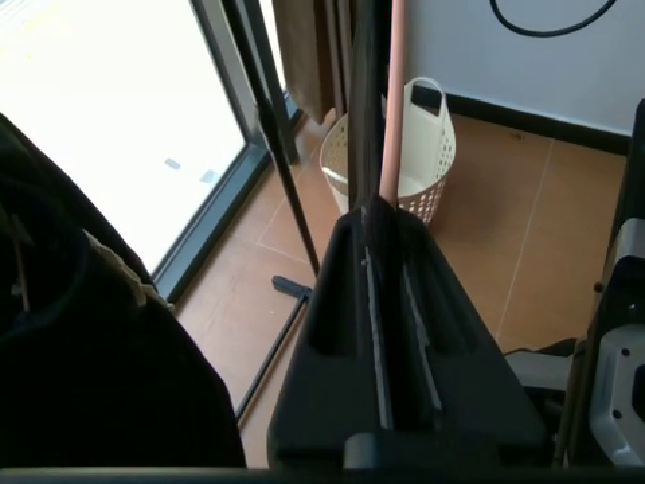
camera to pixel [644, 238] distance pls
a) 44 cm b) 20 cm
a
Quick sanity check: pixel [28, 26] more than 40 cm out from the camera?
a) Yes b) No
a
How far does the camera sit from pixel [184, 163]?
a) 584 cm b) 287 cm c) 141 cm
c
